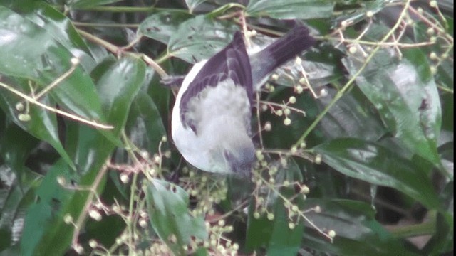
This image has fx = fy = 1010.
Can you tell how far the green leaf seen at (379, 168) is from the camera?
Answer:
approximately 23.5 in
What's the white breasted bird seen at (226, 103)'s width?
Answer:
approximately 1.9 in
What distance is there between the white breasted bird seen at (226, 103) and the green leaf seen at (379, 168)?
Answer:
approximately 4.5 in
